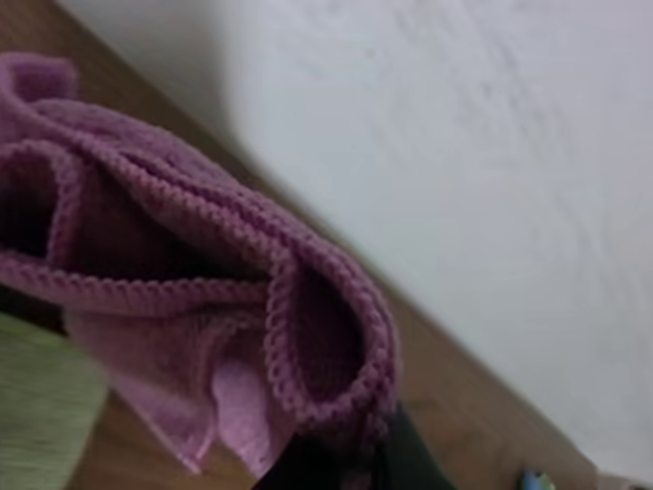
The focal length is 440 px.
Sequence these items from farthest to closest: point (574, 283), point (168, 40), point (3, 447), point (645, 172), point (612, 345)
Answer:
point (612, 345) > point (574, 283) > point (645, 172) > point (168, 40) > point (3, 447)

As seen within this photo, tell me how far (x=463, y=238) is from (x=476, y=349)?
21.4 centimetres

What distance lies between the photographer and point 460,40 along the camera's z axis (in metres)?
0.205

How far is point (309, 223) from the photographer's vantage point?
1.057ft

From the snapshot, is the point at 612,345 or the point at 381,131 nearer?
the point at 381,131

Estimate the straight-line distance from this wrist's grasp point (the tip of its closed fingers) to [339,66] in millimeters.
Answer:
184

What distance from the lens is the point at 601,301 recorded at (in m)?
0.369

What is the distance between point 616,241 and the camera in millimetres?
303

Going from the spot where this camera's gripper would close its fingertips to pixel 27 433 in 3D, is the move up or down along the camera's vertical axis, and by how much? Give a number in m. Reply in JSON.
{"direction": "down", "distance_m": 0.026}

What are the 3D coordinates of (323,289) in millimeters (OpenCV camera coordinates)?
(-1, 9, 89)

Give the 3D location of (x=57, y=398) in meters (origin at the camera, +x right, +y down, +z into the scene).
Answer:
(-0.090, 0.051, 0.152)

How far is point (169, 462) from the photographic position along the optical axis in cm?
21.5

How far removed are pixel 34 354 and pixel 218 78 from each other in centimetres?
16.3

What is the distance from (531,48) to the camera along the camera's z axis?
0.202 m

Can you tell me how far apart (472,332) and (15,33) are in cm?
43.5

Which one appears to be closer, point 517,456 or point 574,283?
point 574,283

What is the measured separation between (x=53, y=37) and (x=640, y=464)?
3.708 ft

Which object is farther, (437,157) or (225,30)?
(437,157)

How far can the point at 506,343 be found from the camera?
0.473 meters

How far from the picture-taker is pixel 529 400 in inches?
24.14

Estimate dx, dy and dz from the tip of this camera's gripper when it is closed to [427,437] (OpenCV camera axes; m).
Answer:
(0.087, 0.140, 0.298)

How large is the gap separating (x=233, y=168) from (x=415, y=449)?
23.4 cm

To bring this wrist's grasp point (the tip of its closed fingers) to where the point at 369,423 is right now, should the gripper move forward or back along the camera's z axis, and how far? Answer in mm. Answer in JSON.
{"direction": "back", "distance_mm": 25}

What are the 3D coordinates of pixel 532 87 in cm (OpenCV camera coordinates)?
(10.5, -8.0, 21.9)

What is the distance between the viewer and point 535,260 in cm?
33.8

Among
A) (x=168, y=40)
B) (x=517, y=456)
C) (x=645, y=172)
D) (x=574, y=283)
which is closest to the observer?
(x=168, y=40)

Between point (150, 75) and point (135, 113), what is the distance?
2.3cm
